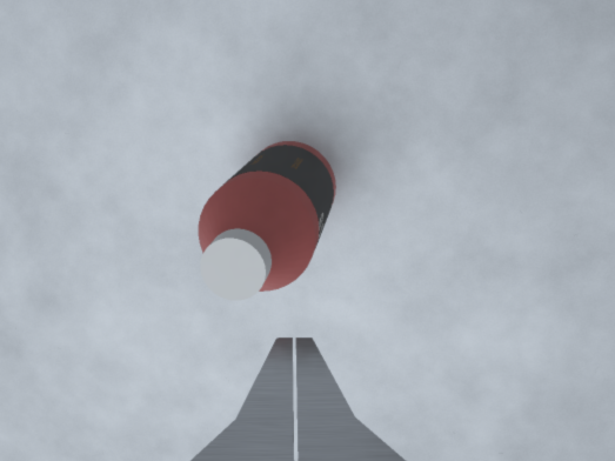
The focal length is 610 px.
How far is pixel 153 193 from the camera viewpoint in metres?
0.428

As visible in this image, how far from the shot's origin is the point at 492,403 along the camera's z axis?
0.441 m

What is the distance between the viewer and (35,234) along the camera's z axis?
0.452 metres

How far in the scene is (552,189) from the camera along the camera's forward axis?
0.387m

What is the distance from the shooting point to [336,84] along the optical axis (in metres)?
0.386

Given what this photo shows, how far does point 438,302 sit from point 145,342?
224mm

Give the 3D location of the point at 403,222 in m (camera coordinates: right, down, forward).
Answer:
(0.065, -0.005, 0.408)

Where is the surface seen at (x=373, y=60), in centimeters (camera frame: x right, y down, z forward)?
(4.1, -10.6, 37.8)

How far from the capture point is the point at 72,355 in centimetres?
48.2

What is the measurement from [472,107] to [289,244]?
162 millimetres

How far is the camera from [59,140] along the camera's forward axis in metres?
0.425

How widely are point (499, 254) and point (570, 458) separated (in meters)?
0.168

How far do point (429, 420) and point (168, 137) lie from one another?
0.279m

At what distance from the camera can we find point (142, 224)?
17.18 inches

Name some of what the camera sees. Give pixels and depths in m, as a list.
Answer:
- bottle (266, 221): 0.287 m
